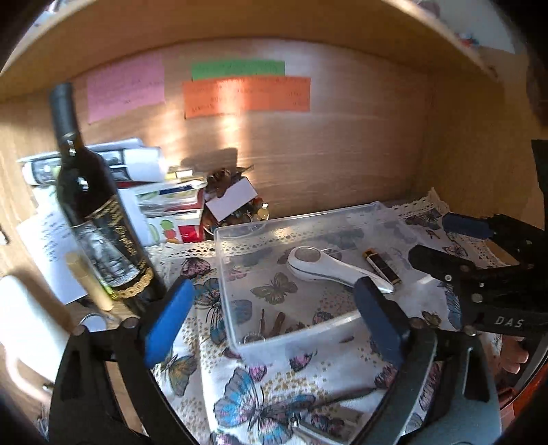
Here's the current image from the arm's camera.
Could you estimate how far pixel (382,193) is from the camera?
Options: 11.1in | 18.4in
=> 18.4in
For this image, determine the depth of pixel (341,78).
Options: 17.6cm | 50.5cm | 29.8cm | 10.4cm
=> 29.8cm
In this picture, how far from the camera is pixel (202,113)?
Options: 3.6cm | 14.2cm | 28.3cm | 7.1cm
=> 28.3cm
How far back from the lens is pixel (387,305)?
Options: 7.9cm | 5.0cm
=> 7.9cm
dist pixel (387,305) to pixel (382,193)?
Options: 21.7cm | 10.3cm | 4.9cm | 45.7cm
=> 45.7cm
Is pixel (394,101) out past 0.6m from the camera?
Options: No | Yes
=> No
